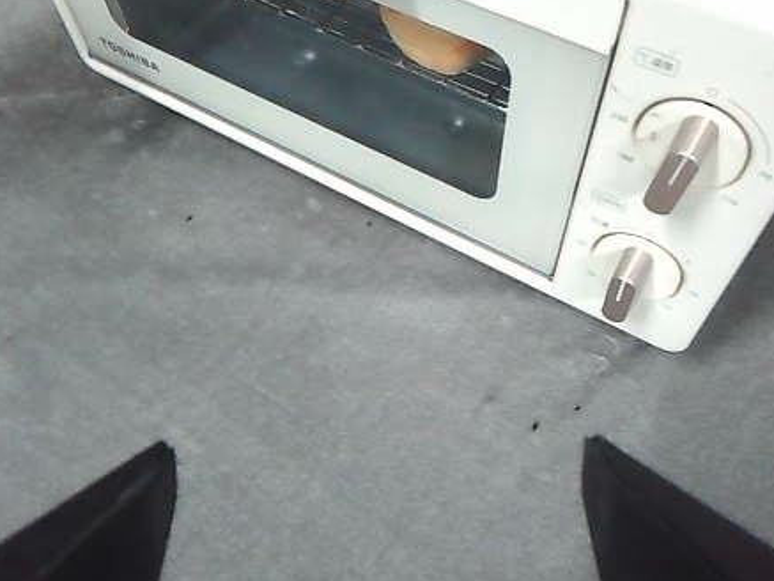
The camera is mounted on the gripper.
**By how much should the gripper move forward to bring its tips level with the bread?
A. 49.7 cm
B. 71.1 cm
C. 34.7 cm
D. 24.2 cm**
D

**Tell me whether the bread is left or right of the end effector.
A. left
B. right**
B

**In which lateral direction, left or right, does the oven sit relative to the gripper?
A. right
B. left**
A

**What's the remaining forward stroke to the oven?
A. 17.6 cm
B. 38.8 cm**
A

